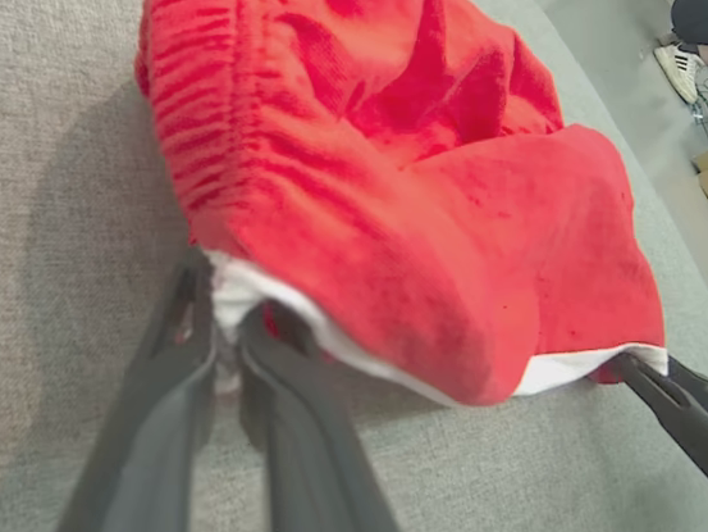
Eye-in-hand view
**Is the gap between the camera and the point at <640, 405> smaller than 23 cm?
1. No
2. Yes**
1

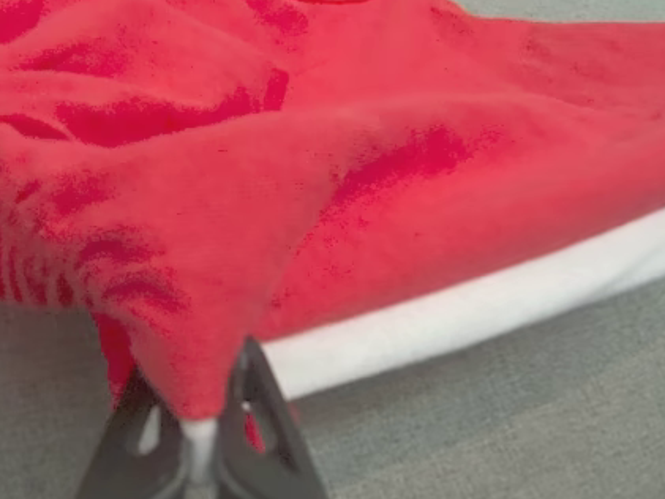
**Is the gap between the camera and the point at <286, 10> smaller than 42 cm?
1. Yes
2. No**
1

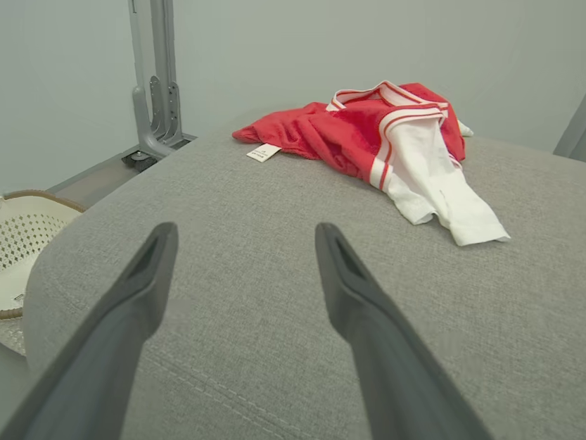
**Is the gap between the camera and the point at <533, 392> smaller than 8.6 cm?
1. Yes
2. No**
2

